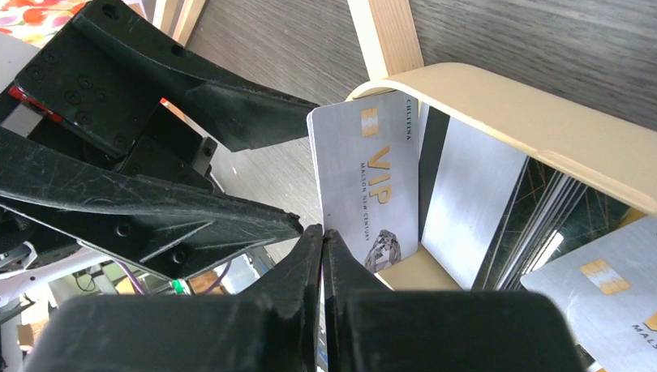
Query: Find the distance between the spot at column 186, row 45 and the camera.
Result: ~45.7 centimetres
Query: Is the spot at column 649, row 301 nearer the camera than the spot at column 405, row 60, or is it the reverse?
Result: the spot at column 649, row 301
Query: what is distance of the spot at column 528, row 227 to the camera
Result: ~12.2 centimetres
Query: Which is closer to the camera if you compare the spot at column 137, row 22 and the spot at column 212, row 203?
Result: the spot at column 212, row 203
